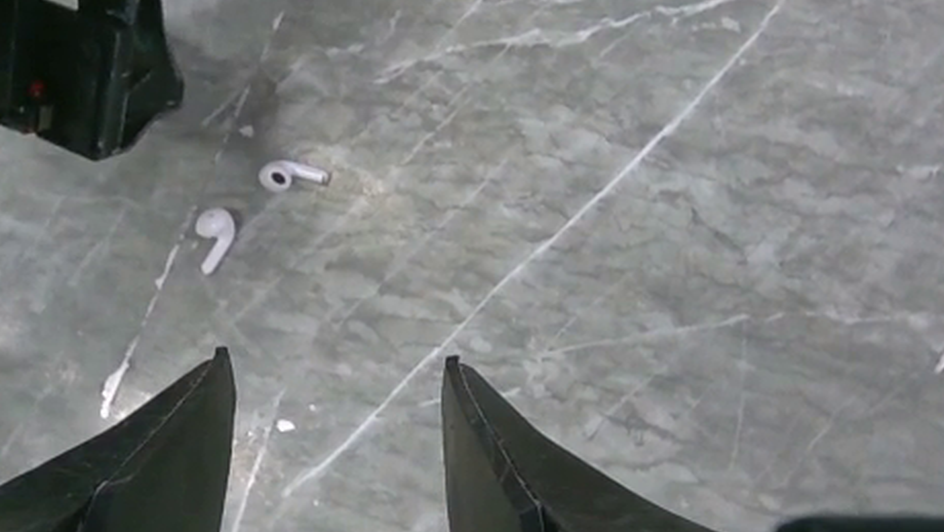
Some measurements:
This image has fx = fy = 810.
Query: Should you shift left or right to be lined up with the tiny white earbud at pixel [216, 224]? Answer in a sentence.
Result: The tiny white earbud at pixel [216, 224] is positioned to the gripper's left.
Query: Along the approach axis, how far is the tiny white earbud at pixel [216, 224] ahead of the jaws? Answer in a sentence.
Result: The axial distance from the jaws to the tiny white earbud at pixel [216, 224] is 0.182 m.
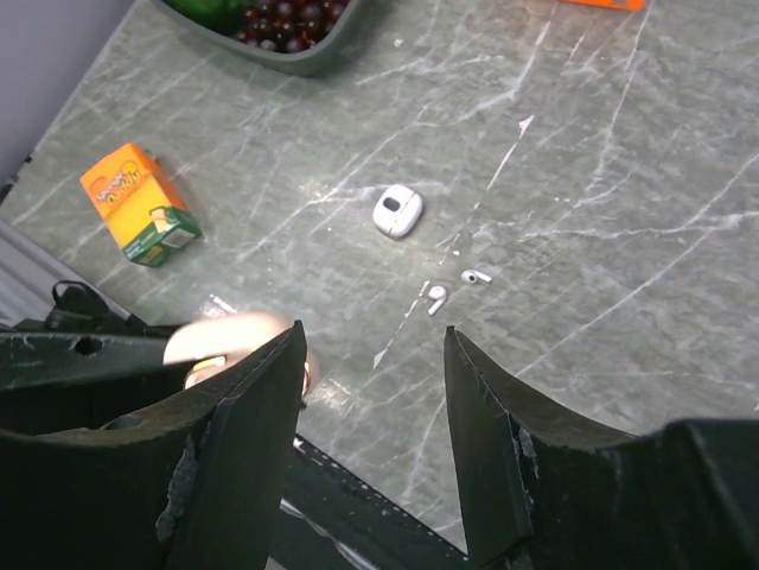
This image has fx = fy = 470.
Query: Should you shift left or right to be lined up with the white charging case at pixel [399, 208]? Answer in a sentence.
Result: The white charging case is positioned to the gripper's right.
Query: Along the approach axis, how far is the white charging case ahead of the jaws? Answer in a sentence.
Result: The axial distance from the jaws to the white charging case is 0.294 m.
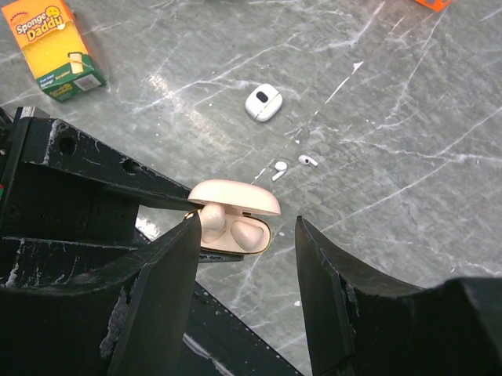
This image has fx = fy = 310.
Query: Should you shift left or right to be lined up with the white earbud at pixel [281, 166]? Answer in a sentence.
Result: The white earbud at pixel [281, 166] is positioned to the gripper's right.
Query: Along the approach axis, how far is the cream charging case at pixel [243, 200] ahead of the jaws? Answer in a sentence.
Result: The axial distance from the jaws to the cream charging case at pixel [243, 200] is 0.019 m.
